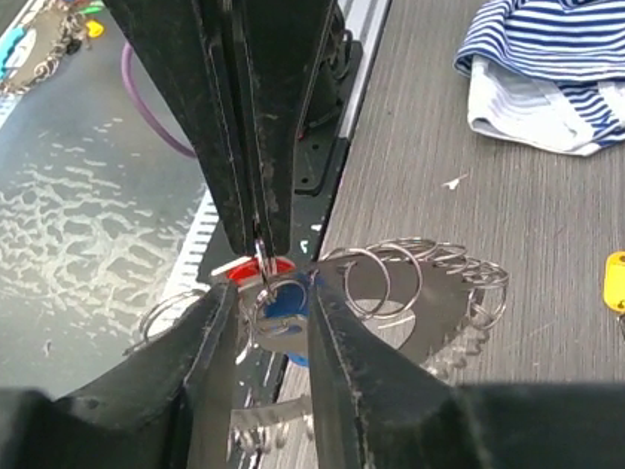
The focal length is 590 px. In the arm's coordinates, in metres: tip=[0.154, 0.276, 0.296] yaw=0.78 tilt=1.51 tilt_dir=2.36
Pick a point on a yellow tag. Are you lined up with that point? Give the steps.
Yellow tag: at (624, 267)
Going straight down, the gripper lands at: (290, 329)
Error right in the picture ≈ 0.186 m
Error up in the picture ≈ 0.147 m
Picture right, in the arm's axes = (cos(yaw), sin(yaw)) = (cos(0.78), sin(0.78)) = (0.711, 0.703)
Picture up, in the arm's axes = (-sin(yaw), cos(yaw)) = (-0.703, 0.711)
Move = error right · picture right + error up · picture up = 0.186 · (0.711, 0.703) + 0.147 · (-0.703, 0.711) = (0.029, 0.235) m
New position = tip + move = (0.154, 0.276) + (0.029, 0.235) = (0.183, 0.511) m
Distance to move = √(0.029² + 0.235²) = 0.237 m
Lined up (within 0.02 m)? 0.237 ≥ 0.02, so no
